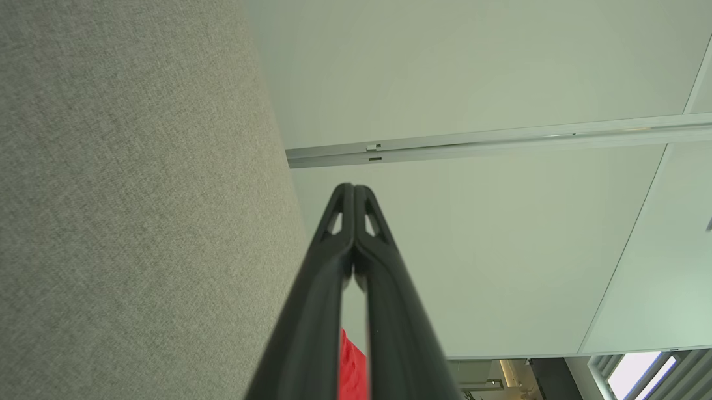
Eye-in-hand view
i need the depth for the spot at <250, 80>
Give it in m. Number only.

0.32

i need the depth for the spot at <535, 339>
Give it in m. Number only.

1.27

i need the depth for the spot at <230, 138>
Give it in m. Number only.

0.28

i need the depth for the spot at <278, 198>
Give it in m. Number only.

0.39

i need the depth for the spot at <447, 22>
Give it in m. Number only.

0.63

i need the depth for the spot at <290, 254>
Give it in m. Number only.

0.42

